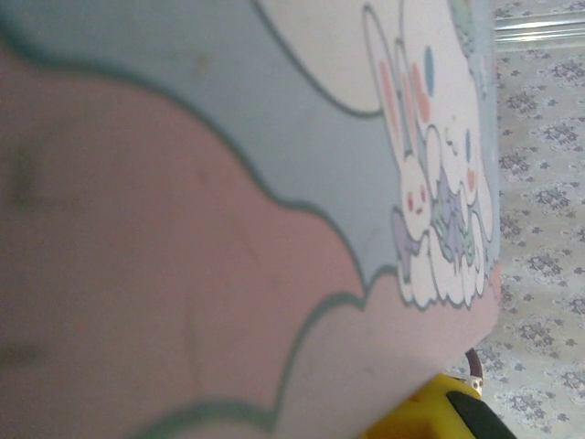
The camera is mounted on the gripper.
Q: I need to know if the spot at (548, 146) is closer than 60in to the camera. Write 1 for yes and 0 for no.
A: 1
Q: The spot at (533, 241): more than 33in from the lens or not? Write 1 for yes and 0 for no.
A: 0
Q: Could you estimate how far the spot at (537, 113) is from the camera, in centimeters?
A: 64.1cm
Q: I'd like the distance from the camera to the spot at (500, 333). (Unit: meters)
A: 0.605m
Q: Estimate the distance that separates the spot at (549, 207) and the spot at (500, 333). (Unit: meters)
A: 0.232m
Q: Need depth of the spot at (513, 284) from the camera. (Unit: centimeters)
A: 61.0cm
